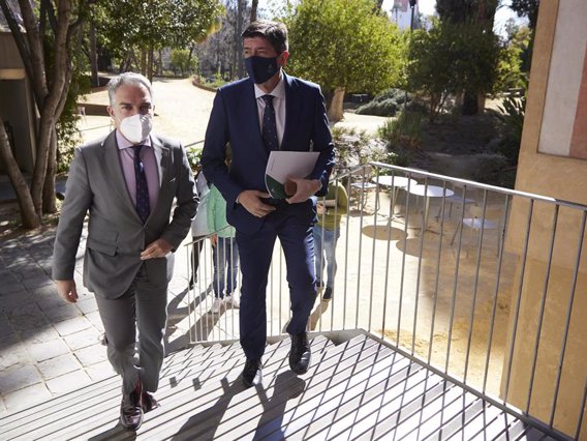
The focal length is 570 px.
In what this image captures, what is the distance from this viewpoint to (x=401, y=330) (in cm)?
711

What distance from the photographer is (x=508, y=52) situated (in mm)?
21278

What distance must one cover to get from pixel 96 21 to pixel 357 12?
9978 mm

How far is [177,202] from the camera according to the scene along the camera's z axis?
3228 millimetres

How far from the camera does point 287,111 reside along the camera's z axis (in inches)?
120

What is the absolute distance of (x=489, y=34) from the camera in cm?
2104

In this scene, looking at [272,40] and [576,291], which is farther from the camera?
[576,291]

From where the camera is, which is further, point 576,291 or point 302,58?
point 302,58

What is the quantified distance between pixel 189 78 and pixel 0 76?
3455cm

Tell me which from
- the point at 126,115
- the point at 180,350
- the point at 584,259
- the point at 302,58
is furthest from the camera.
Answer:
the point at 302,58

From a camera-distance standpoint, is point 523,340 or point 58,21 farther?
point 58,21

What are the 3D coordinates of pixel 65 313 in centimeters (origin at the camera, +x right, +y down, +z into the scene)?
(-258, 105, 645)

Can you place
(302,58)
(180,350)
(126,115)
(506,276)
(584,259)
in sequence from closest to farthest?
(126,115), (584,259), (180,350), (506,276), (302,58)

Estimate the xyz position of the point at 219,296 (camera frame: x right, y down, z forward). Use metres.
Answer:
(-0.82, 0.85, 6.36)

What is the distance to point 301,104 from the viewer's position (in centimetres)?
308

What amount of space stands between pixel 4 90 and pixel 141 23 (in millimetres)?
3787

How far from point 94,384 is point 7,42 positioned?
30.8 ft

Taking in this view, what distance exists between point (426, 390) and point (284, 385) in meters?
0.81

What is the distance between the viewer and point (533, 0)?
24.9 m

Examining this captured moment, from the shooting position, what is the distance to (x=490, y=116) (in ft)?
79.6

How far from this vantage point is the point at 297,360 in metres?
3.39

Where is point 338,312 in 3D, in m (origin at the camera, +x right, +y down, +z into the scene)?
(0.57, 1.15, 7.18)

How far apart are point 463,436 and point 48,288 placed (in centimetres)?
583
